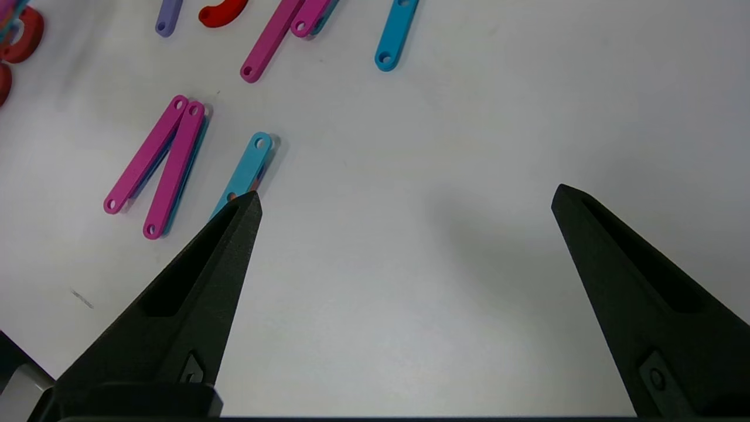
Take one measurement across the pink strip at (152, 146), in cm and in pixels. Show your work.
Actual size ≈ 13.1 cm
Endpoints: (108, 213), (185, 97)
Apparent size = sqrt((185 - 108)^2 + (213 - 97)^2) = 139 px
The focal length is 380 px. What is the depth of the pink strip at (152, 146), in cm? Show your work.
Distance from the camera = focal length * actual size / apparent size = 380 * 13.1 / 139 = 35.8 cm
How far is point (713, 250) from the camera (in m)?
0.22
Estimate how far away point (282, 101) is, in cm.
32.9
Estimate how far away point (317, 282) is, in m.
0.29
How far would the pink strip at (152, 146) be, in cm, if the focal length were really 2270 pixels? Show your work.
Distance from the camera = focal length * actual size / apparent size = 2270 * 13.1 / 139 = 213.9 cm
